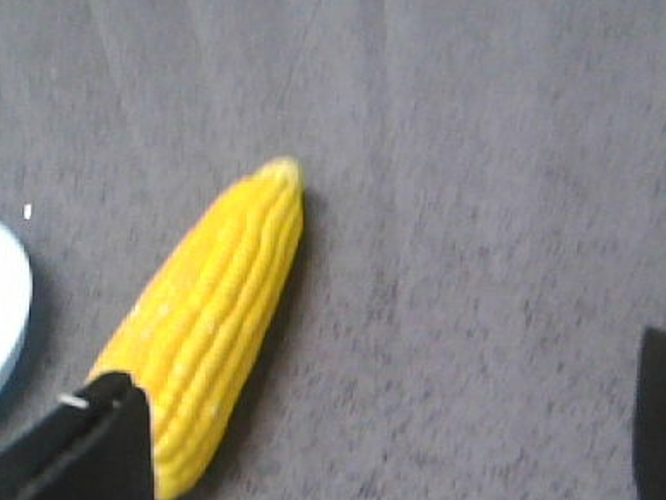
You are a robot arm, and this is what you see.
Question: Suppose a robot must pull the corn, not push it, so it lines up with the image centre. Which side of the corn should the gripper hold, right or left?
Answer: Right.

Question: If I poke the corn on its right side, will it slide toward the centre of the photo?
Answer: No.

